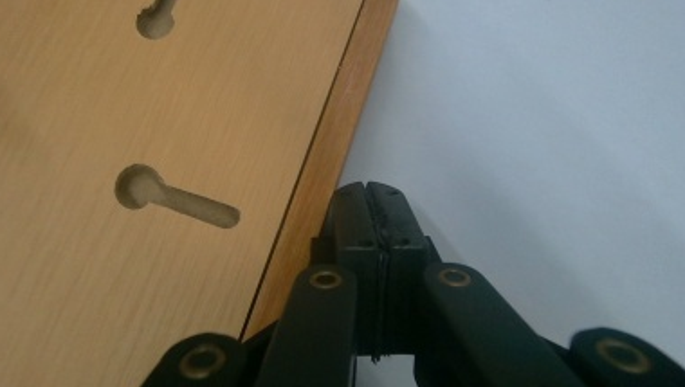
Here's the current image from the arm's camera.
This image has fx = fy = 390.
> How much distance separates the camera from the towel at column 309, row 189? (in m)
Towel not found.
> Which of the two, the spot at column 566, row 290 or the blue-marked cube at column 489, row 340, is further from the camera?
Blue-marked cube not visible.
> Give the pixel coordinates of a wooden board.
column 128, row 132
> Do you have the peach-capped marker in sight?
No.
